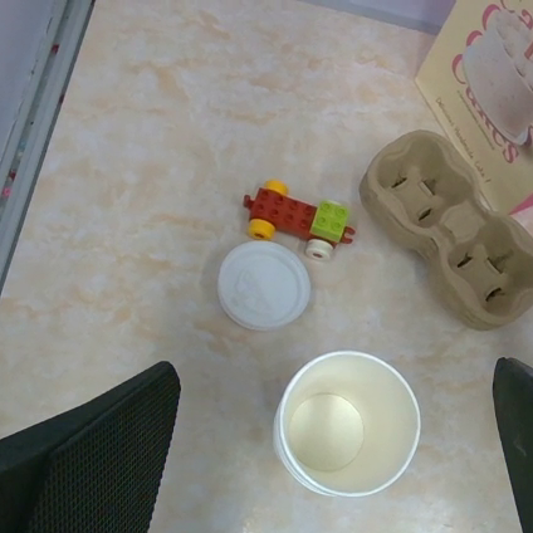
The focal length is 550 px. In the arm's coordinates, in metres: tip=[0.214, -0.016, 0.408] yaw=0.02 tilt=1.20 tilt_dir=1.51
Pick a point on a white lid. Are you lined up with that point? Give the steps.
White lid: at (265, 285)
Going straight down, the gripper lands at: (274, 433)
Gap right in the picture ≈ 0.001 m
Gap up in the picture ≈ 0.159 m
Picture right, in the arm's axes = (cos(yaw), sin(yaw)) = (cos(0.02), sin(0.02)) = (1.000, 0.020)
Picture up, in the arm's axes = (-sin(yaw), cos(yaw)) = (-0.020, 1.000)
Move = gap right × picture right + gap up × picture up = 0.001 × (1.000, 0.020) + 0.159 × (-0.020, 1.000) = (-0.002, 0.159) m
Goal = tip + move = (0.214, -0.016) + (-0.002, 0.159) = (0.212, 0.143) m
Length of the move = √((-0.002)² + 0.159²) = 0.159 m
Lined up (within 0.02 m)? 0.159 ≥ 0.02, so no
